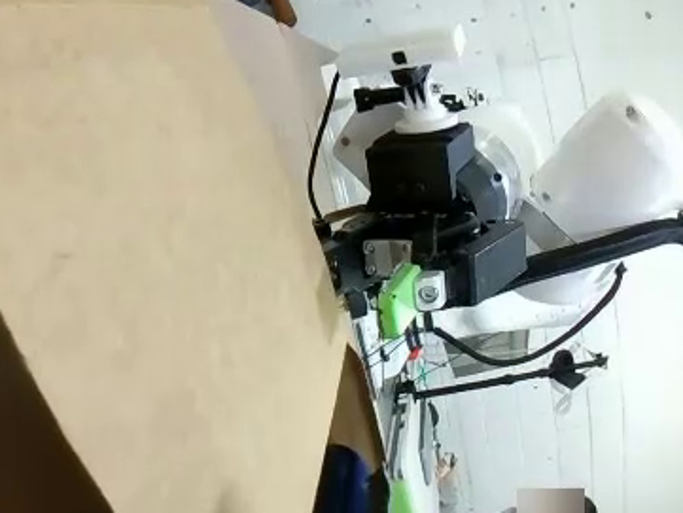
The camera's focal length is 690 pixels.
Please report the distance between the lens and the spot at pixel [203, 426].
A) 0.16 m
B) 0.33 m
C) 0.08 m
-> A
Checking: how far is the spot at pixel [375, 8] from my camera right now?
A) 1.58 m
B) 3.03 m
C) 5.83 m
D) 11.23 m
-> B
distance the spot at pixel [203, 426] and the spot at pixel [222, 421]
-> 0.01 m
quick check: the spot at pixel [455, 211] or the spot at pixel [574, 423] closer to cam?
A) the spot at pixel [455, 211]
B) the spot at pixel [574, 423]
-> A
